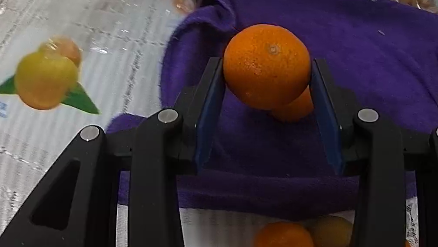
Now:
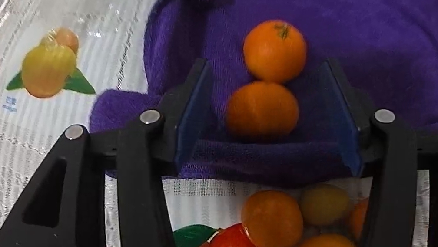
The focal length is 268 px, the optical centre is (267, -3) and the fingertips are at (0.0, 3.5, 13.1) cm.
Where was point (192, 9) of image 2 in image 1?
[208, 40]
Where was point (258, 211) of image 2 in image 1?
[273, 241]
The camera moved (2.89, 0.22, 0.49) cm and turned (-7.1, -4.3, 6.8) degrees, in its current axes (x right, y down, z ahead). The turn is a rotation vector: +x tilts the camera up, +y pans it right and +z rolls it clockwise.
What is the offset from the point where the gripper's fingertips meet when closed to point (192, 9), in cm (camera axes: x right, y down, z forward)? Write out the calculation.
In image 1: (208, 40)
Lens distortion: small
Corrected for the turn = (208, 40) rotated by (7.1, 4.3, -6.8) degrees = (233, 11)
Disparity in x = 233 - 192 = 41 px
Pixels from centre = 233 - 267 = -34 px
Depth = (focal length · move right - pixels from centre · move ahead) / disparity = (268 · 2.89 - (-34) · 0.49) / 41 = (774.52 - (-16.66)) / 41 = 791.18 / 41 = 19.3 cm
Right of the camera = (x - centre x) · depth / focal length = (192 - 267) · 19.3 / 268 = -5.4 cm
Down from the camera = (y - centre y) · depth / focal length = (9 - (-3)) · 19.3 / 268 = 0.9 cm
From the fingertips = (right, down, depth) - fingertips = (-5.4, 0.9, 19.3) - (0.0, 3.5, 13.1) = (-5.4, -2.6, 6.2) cm
Between the fingers? no
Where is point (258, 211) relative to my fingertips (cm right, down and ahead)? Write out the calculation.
In image 1: (273, 241)
Lens distortion: too large to triangulate
Depth ≈ 9.9 cm
Right of the camera ≈ -0.4 cm
Down from the camera ≈ 10.4 cm
From the fingertips = (right, down, depth) - fingertips = (-0.4, 10.4, 9.9) - (0.0, 3.5, 13.1) = (-0.4, 6.9, -3.2) cm
Between the fingers? no
